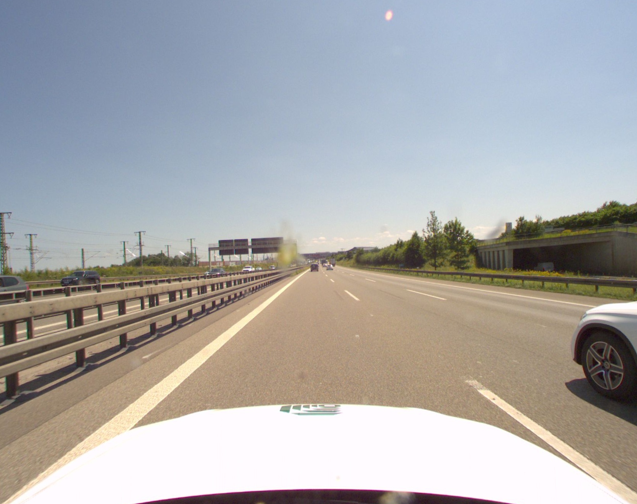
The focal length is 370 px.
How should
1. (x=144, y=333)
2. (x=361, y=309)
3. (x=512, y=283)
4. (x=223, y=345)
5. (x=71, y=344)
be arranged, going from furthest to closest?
(x=512, y=283) → (x=361, y=309) → (x=144, y=333) → (x=223, y=345) → (x=71, y=344)

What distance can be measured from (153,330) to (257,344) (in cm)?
273

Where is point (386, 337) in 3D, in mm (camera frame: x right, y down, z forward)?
(1433, 1780, 7834)

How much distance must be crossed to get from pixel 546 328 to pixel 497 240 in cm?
7741

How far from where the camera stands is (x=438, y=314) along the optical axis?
1150 centimetres

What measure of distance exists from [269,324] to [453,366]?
5239 mm

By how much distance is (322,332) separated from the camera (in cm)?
850

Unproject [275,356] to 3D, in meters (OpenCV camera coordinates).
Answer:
(-0.74, 1.75, 6.24)

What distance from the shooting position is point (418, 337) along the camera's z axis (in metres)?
7.65

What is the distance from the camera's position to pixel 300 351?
657 cm

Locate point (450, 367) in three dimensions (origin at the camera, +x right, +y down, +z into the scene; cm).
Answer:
(192, 167, 544)

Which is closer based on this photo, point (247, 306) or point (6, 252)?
point (247, 306)

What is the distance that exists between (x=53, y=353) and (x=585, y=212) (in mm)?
96623

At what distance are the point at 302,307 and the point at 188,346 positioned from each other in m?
6.81

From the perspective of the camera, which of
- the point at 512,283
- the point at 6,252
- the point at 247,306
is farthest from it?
the point at 6,252

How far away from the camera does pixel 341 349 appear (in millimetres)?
6706

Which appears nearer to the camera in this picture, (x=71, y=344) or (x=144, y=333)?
(x=71, y=344)

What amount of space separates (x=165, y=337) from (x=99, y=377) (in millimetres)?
2907

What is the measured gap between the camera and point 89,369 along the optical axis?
214 inches

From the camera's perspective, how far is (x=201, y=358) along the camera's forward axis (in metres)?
6.07

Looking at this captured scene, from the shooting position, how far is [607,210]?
2920 inches

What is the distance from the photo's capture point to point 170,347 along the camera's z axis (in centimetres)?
697

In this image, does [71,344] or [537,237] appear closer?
[71,344]
